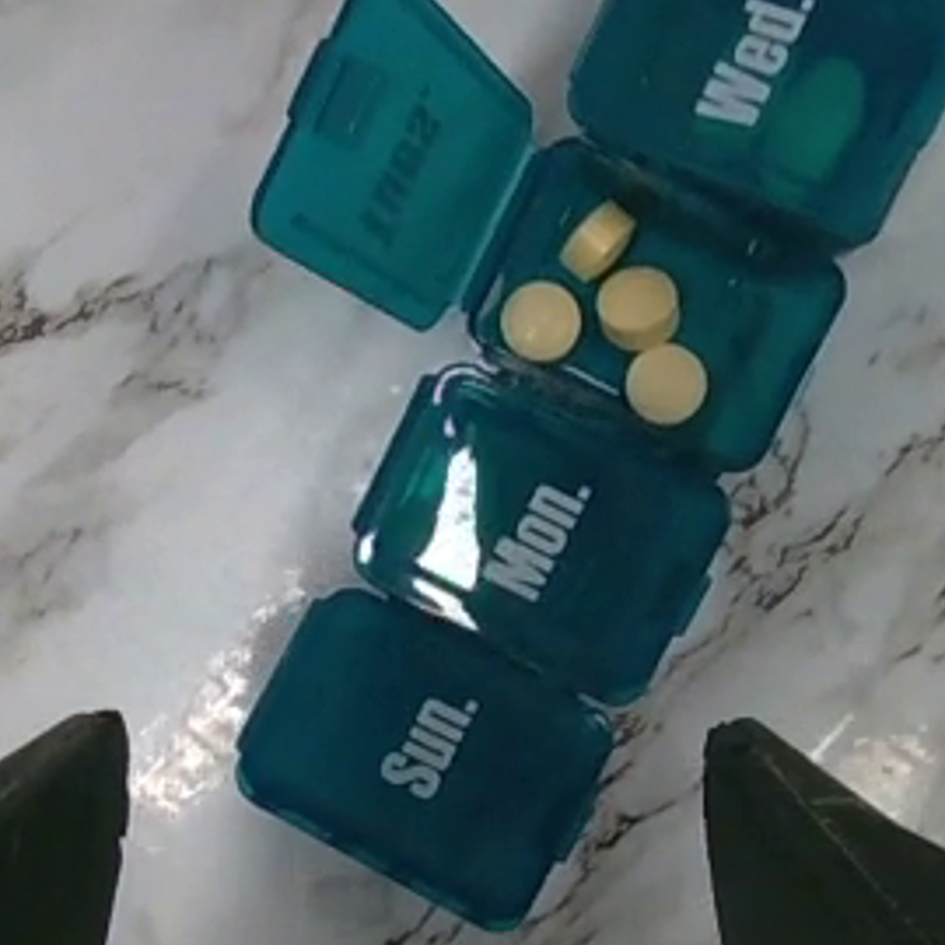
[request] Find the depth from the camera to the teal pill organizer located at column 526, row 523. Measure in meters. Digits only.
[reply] 0.159
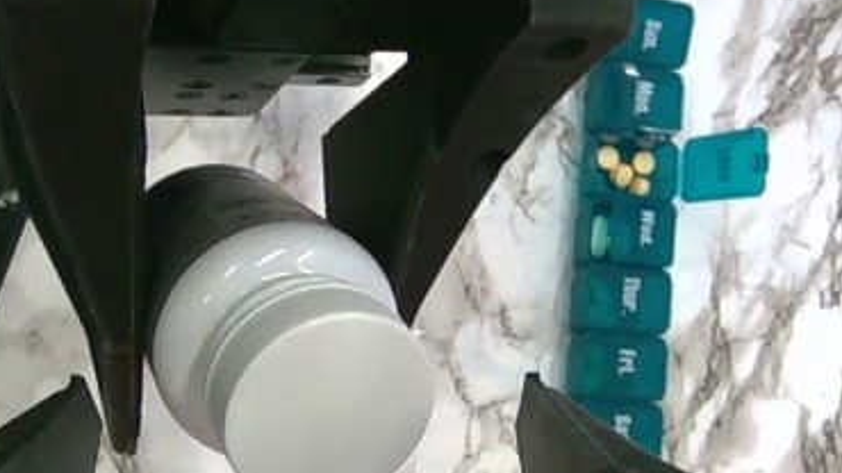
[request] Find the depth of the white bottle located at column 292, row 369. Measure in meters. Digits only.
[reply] 0.148
